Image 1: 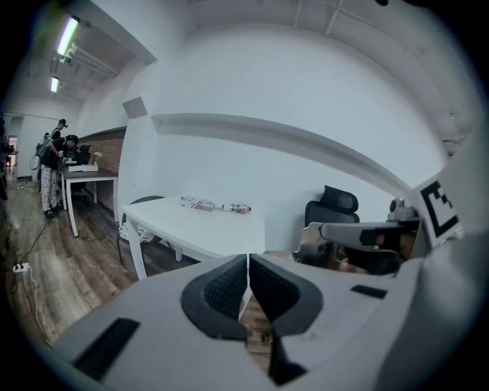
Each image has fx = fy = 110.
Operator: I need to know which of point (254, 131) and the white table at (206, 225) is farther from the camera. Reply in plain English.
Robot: Point (254, 131) is farther.
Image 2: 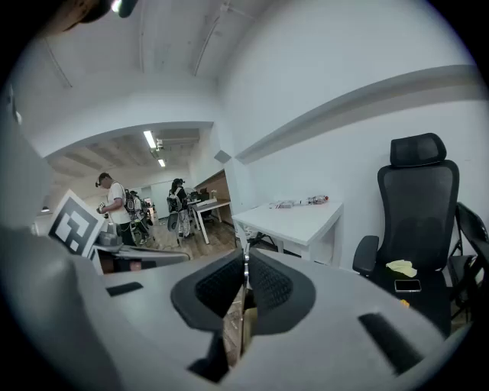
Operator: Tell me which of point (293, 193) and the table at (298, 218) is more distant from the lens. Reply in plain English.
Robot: Point (293, 193) is farther.
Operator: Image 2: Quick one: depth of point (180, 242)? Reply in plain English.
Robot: Roughly 2557 mm from the viewpoint.
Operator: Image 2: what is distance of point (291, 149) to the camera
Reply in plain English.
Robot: Depth: 1058 mm.
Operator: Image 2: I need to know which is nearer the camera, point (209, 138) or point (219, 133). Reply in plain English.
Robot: Point (219, 133) is closer to the camera.
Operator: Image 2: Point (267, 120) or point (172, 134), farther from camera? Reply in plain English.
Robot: Looks like point (172, 134).
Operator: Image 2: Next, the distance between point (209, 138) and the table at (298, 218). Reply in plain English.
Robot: Approximately 2961 mm.
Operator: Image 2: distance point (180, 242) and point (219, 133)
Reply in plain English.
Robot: Roughly 2659 mm.
